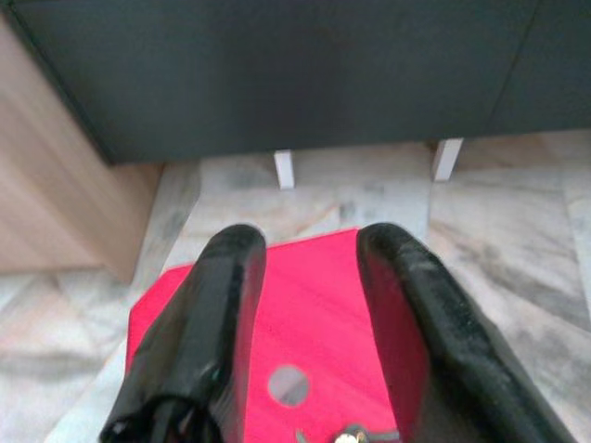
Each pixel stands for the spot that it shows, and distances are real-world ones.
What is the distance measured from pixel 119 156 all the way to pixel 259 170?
0.395 m

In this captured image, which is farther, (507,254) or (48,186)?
(507,254)

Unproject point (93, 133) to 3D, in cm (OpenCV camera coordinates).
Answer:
(-39.1, -17.0, 71.4)

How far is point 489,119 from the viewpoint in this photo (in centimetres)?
71.8

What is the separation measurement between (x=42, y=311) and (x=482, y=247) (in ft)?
3.355

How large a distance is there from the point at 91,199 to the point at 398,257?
31.00 inches

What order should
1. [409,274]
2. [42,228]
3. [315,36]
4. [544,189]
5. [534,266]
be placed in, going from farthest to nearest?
[544,189], [534,266], [42,228], [315,36], [409,274]

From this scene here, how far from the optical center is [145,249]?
0.924 meters

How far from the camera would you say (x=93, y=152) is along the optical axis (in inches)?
29.50

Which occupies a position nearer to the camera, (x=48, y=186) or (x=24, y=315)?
(x=48, y=186)

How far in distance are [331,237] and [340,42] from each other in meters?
0.381

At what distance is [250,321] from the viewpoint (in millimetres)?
73

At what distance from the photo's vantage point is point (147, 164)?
0.973 m

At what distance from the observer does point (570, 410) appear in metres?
0.652

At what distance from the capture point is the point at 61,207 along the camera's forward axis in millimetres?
651

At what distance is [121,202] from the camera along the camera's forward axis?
2.764ft

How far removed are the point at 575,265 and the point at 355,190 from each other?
518mm

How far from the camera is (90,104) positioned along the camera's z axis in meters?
0.662

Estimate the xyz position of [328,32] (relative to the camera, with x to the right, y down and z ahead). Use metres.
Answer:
(0.052, -0.293, 0.573)

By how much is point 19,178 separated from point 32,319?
0.430 m

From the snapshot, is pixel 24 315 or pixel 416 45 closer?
pixel 416 45

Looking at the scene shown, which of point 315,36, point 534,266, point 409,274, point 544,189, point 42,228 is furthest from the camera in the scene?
point 544,189

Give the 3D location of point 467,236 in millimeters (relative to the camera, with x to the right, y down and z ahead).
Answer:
(405, 35, 878)
